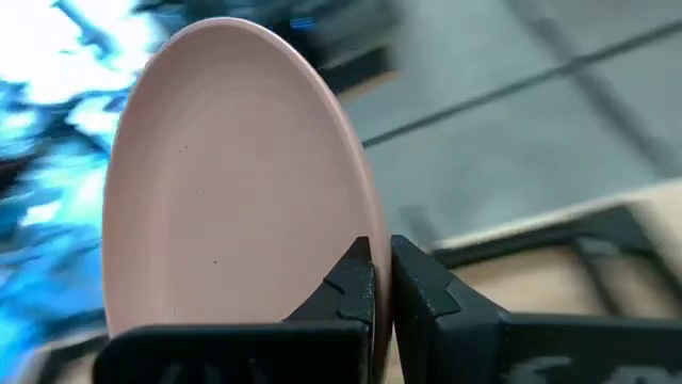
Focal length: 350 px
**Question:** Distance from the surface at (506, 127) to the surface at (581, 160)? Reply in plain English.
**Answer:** The Euclidean distance from the surface at (581, 160) to the surface at (506, 127) measures 1.3 ft.

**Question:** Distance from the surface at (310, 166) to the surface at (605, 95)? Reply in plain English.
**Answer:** The Euclidean distance from the surface at (605, 95) to the surface at (310, 166) measures 6.2 ft.

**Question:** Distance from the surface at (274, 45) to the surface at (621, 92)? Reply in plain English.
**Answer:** The Euclidean distance from the surface at (621, 92) to the surface at (274, 45) measures 6.3 ft.

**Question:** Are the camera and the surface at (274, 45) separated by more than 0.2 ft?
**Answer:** yes

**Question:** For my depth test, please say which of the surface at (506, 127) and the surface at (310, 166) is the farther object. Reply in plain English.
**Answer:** Comparing the surface at (310, 166) and the surface at (506, 127), the more distant object is the surface at (506, 127).

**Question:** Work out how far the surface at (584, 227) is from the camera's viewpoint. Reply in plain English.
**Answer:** The estimated depth of the surface at (584, 227) from the camera is 1.3 ft.

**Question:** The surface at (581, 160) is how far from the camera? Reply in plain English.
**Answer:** Relative to the camera, the surface at (581, 160) sits at a depth of 4.6 ft.

